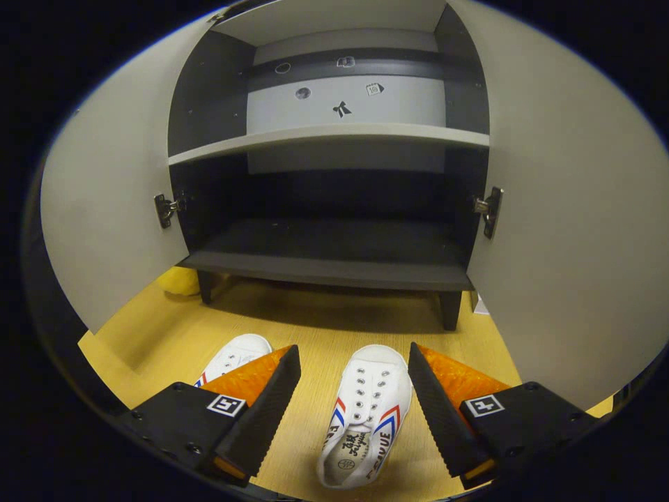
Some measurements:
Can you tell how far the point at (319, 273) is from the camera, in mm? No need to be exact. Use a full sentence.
Looking through the camera, the point at (319, 273) is about 309 mm away.
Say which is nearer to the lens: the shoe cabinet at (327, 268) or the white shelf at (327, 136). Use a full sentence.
Comparing the shoe cabinet at (327, 268) and the white shelf at (327, 136), the smaller distance from the camera belongs to the white shelf.
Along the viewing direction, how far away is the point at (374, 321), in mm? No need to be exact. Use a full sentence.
The point at (374, 321) sits 374 mm from the camera.
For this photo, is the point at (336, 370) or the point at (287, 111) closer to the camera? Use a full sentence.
Comparing the point at (336, 370) with the point at (287, 111), the nearer to the camera is the point at (336, 370).
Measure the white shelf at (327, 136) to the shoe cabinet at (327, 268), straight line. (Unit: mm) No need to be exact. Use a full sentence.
From the white shelf at (327, 136) to the shoe cabinet at (327, 268) it is 202 mm.
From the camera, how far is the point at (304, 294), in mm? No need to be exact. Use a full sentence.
The point at (304, 294) appears at a camera distance of 450 mm.
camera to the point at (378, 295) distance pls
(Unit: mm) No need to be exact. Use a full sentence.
By my estimate, the point at (378, 295) is 438 mm from the camera.
